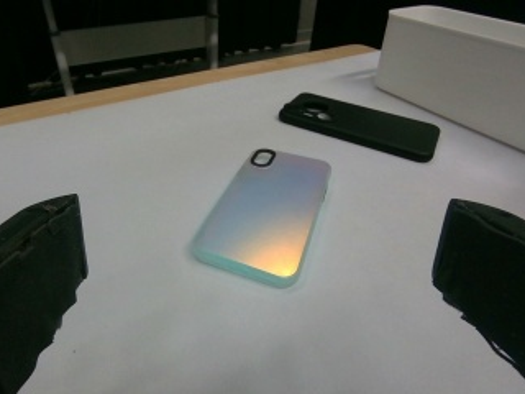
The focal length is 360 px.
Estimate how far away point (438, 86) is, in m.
0.41
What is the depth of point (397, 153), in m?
0.35
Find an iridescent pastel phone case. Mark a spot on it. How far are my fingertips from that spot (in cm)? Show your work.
Where the fingertips would meet: pixel (256, 221), depth ≈ 11.4 cm
Iridescent pastel phone case: pixel (253, 233), depth ≈ 25.4 cm
Ahead = object depth − fingertip depth = 25.4 − 11.4 = 14.0 cm
Right of the fingertips ≈ 0.9 cm
Down from the fingertips ≈ 1.8 cm
Distance = √(ahead² + right² + down²) = √(14.0² + 0.9² + 1.8²) = 14.1 cm
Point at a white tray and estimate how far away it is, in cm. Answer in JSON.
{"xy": [478, 68], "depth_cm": 37.1}
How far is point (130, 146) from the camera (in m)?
0.35
